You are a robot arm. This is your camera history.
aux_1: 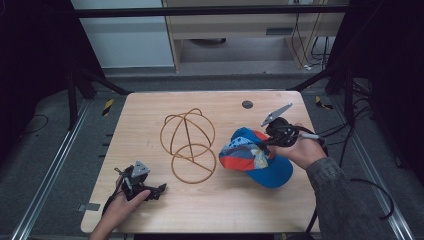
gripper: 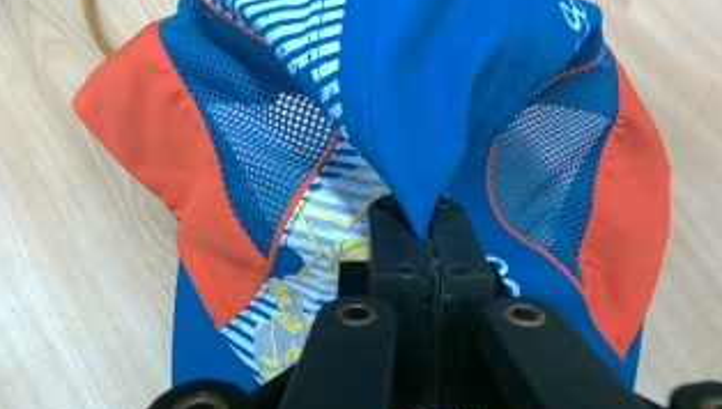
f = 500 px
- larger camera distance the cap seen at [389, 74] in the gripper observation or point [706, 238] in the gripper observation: Point [706, 238] in the gripper observation.
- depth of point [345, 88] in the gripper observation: 4.0 inches.
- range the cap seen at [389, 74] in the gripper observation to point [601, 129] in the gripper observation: 2.8 inches.
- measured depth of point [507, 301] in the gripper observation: 3.0 inches.
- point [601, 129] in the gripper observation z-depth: 5.5 inches.
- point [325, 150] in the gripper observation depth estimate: 5.0 inches.
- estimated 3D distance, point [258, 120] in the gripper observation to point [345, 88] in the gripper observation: 1.5 inches.
